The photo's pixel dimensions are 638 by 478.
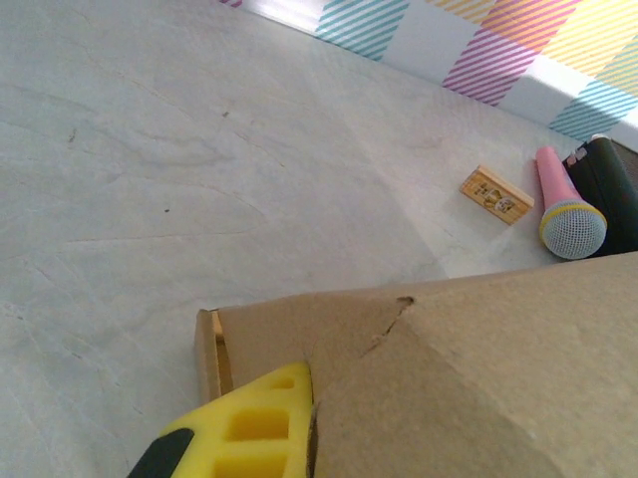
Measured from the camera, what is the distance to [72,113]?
26.5 cm

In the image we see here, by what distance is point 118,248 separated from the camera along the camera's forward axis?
22.1 centimetres

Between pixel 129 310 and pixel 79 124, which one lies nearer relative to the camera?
pixel 129 310

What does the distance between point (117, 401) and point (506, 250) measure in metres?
0.321

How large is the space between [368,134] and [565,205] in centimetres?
19.0

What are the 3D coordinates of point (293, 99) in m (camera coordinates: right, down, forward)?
(-0.019, -0.133, 0.367)

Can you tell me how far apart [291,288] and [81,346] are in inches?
4.60

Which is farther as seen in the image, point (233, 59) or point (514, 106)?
point (514, 106)

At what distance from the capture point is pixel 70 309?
19.4 cm

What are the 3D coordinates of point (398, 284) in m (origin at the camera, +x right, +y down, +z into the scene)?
(0.061, 0.031, 0.280)

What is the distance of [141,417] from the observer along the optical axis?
178 mm

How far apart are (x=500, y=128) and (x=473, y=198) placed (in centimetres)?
17.4

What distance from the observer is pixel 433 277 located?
0.297m

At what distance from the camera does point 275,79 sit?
0.376 metres

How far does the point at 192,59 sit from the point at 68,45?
96mm

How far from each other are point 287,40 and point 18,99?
270 mm

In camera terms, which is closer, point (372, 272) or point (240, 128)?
point (372, 272)

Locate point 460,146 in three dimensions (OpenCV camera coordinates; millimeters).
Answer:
(161, -102, 427)

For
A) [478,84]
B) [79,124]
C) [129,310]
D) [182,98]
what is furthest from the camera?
[478,84]

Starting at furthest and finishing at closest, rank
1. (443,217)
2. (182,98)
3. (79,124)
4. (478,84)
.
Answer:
(478,84) > (443,217) > (182,98) > (79,124)

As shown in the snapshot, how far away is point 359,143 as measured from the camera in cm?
36.3

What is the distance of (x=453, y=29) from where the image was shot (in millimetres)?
451

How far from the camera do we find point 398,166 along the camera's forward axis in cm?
36.3
